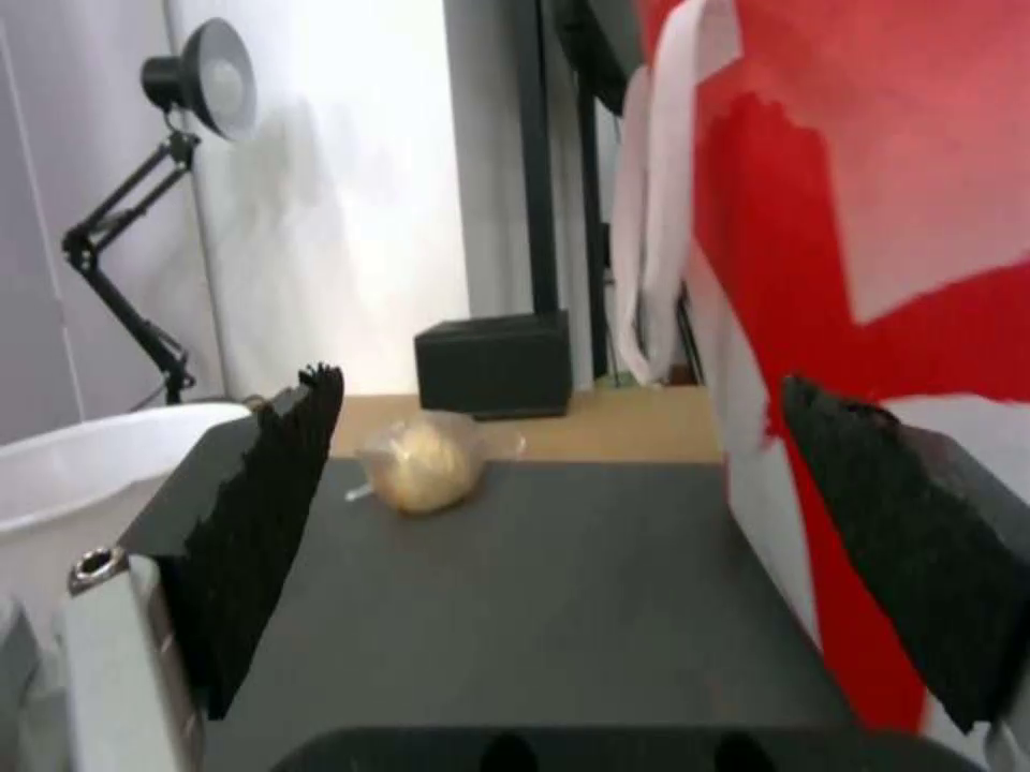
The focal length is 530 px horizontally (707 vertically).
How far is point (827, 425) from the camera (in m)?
0.104
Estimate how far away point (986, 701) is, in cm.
7.4
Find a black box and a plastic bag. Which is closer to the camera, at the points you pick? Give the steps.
Black box: pixel (502, 366), depth: about 68.7 cm
Plastic bag: pixel (424, 462), depth: about 45.5 cm
Compare the depths: 45.5 < 68.7
Answer: plastic bag
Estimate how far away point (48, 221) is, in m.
1.092
